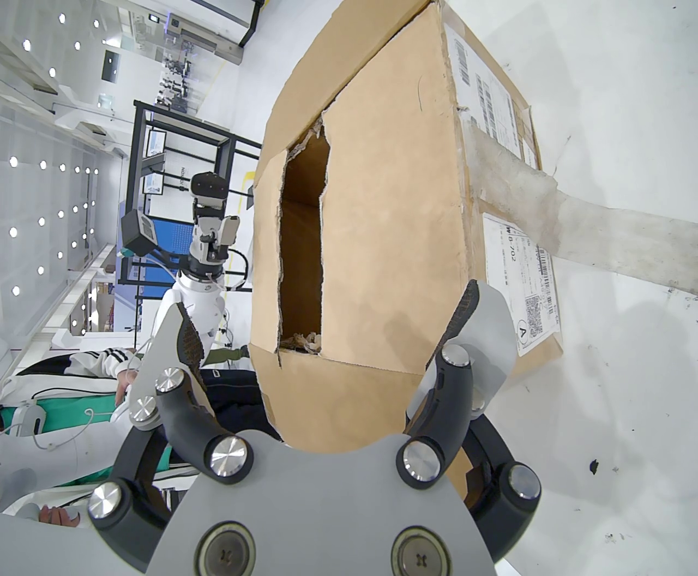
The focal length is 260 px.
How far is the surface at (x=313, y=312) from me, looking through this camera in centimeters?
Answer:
40.8 cm.
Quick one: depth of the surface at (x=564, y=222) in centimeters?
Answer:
20.6 cm.
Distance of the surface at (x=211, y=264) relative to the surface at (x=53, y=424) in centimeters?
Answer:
80.4 cm.
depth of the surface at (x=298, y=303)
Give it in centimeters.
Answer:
40.0 cm.
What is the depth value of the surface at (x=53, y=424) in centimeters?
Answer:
72.4 cm.
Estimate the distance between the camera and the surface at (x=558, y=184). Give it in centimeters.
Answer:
21.1 cm.
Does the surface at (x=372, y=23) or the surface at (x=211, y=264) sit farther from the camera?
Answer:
The surface at (x=211, y=264).
